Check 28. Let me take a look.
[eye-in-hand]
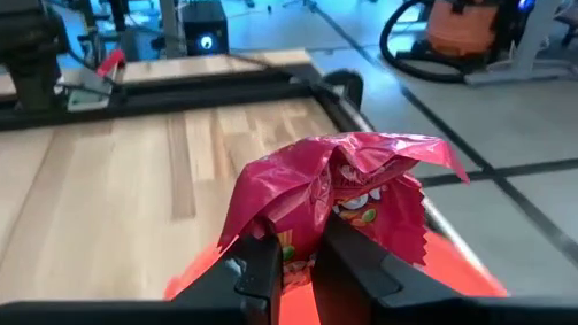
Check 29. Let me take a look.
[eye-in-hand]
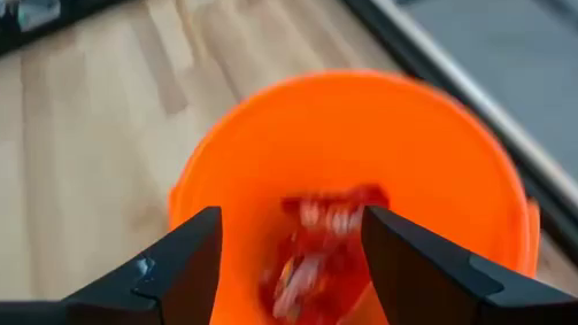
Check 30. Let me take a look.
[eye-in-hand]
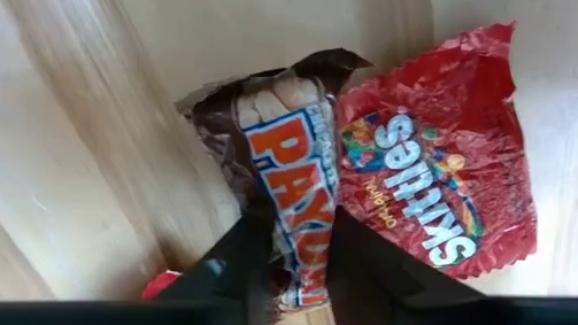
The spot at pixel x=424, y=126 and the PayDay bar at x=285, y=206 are 0.05 m apart.
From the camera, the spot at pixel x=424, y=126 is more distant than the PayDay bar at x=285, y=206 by 0.02 m.
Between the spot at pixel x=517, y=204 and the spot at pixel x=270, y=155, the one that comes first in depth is the spot at pixel x=270, y=155.
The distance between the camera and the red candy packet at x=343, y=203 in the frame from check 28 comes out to 0.11 m.
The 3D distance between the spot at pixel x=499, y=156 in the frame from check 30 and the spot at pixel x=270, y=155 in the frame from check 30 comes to 0.07 m.
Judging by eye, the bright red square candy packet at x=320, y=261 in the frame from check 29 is 0.24 m from the camera.
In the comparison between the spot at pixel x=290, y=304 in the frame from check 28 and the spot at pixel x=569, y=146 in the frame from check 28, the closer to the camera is the spot at pixel x=290, y=304 in the frame from check 28.
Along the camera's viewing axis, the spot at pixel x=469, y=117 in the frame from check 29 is 0.17 m out.
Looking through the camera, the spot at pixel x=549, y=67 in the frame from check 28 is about 2.79 m away.
